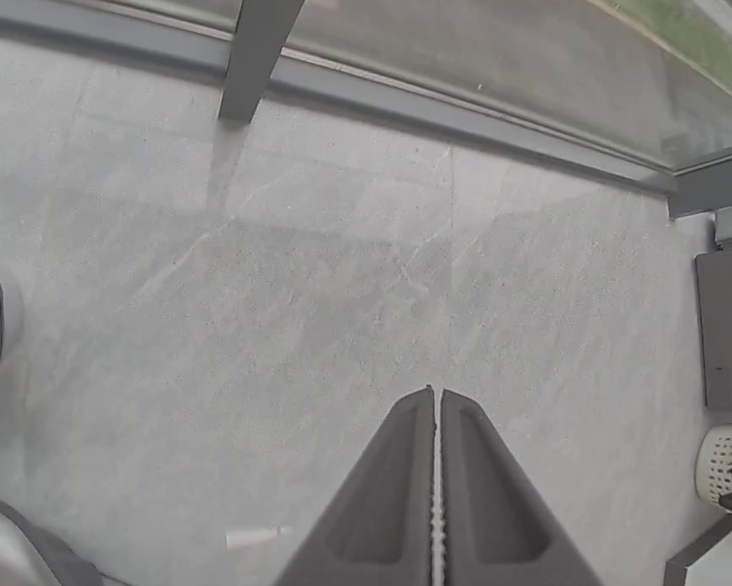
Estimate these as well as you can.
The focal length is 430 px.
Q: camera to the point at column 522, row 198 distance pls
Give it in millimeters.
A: about 1090 mm
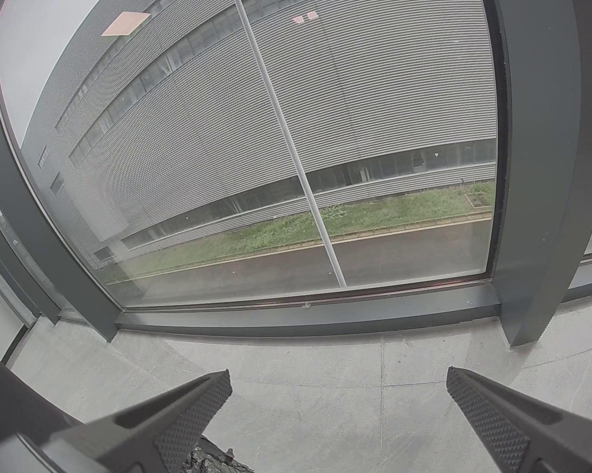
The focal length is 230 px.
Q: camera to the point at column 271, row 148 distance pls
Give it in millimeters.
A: about 404 mm
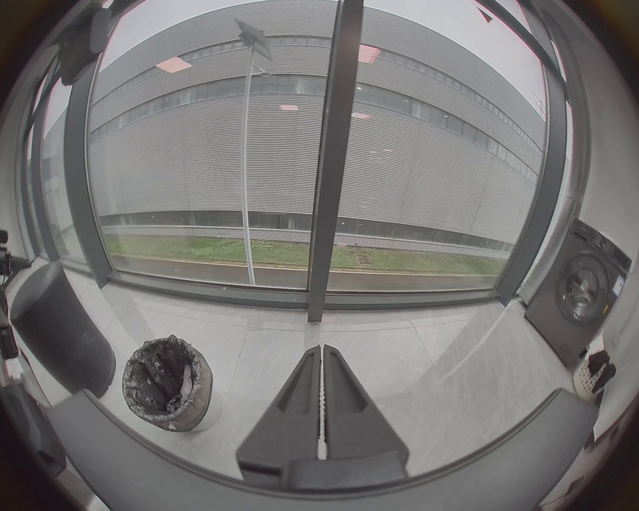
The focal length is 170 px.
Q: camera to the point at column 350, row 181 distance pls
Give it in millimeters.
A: about 656 mm
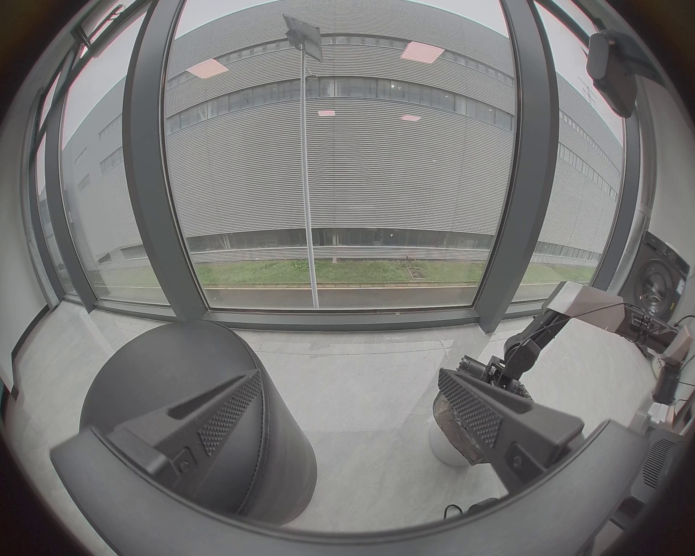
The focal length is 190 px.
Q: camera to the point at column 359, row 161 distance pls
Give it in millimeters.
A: about 570 mm
